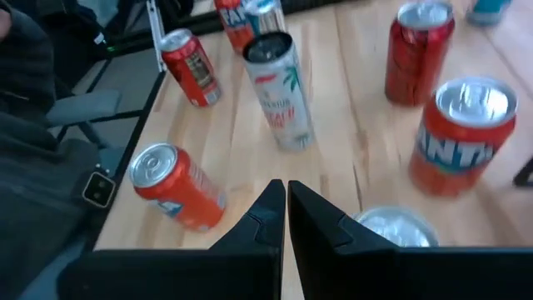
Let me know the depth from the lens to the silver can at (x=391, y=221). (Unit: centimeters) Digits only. 17.8
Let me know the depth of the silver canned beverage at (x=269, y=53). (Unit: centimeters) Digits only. 27.5
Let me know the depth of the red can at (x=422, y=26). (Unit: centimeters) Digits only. 28.3
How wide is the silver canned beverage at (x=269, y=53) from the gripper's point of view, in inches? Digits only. 2.0
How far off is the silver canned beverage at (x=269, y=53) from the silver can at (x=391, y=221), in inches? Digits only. 7.5
